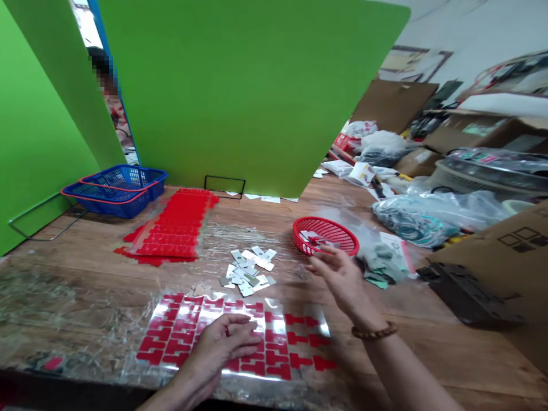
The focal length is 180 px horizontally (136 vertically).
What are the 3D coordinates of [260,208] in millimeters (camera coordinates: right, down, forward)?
(-50, 16, 655)

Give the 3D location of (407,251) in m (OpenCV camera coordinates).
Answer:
(0.408, 0.192, 0.664)

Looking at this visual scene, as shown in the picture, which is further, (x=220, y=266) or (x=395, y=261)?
(x=395, y=261)

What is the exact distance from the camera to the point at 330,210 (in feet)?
2.526

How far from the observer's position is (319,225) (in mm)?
596

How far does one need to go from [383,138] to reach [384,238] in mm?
1078

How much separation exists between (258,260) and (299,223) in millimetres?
184

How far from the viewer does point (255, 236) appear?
518mm

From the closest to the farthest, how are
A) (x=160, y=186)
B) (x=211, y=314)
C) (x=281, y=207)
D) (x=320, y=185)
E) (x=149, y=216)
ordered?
1. (x=211, y=314)
2. (x=149, y=216)
3. (x=160, y=186)
4. (x=281, y=207)
5. (x=320, y=185)

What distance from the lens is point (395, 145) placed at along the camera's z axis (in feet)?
4.256

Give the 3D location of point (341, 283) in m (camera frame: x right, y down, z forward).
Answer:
(0.098, 0.154, 0.297)

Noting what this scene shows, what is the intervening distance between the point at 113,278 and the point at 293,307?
375 millimetres

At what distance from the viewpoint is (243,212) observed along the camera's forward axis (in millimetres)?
606

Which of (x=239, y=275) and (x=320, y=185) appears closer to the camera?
(x=239, y=275)

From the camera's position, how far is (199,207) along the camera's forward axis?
0.553 m

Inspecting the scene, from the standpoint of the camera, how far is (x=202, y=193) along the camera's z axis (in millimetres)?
622

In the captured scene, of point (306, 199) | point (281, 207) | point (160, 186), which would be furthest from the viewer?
point (306, 199)

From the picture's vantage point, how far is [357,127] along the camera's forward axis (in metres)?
1.579

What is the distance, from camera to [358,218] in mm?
778

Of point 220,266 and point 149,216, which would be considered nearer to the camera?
point 220,266

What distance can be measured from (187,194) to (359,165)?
948 mm

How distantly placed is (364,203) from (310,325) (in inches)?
27.87

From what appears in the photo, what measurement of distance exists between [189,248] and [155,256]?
7.8 centimetres
